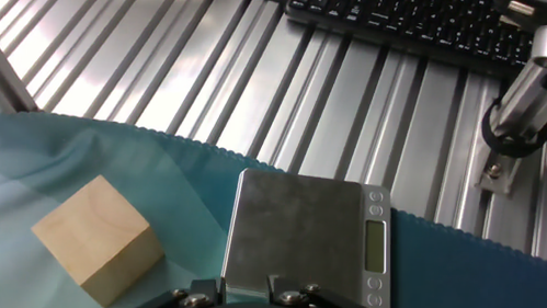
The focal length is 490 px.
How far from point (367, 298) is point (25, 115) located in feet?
0.987

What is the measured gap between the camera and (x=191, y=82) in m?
0.485

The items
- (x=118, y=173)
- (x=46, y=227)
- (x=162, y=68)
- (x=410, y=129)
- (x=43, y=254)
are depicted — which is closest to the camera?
(x=46, y=227)

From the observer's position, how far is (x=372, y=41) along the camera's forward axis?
50.7cm

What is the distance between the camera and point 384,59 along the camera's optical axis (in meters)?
0.508

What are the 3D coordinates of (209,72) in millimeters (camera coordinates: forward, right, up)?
(494, -64, 81)

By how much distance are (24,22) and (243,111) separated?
0.866 feet

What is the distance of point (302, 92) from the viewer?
1.581 ft

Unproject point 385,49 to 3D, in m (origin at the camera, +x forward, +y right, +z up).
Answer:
(0.515, 0.115, 0.107)

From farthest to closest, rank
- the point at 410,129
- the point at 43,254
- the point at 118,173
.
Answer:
1. the point at 410,129
2. the point at 118,173
3. the point at 43,254

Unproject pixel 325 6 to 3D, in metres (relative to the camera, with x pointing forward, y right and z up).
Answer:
(0.510, 0.053, 0.152)

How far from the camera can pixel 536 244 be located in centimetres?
40.9

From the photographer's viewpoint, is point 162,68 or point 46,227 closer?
point 46,227

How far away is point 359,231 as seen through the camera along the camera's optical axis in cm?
39.2

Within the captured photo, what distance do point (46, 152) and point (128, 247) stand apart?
14.6 centimetres

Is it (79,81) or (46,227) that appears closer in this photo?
(46,227)

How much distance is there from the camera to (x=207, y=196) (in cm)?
41.7

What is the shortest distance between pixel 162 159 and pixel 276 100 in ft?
0.407

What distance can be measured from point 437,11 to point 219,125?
25.1 centimetres

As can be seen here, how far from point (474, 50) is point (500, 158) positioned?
11.4 centimetres

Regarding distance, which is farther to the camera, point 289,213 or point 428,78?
point 428,78

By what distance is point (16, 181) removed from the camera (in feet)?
1.372

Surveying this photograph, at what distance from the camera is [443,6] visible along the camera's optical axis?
1.682ft
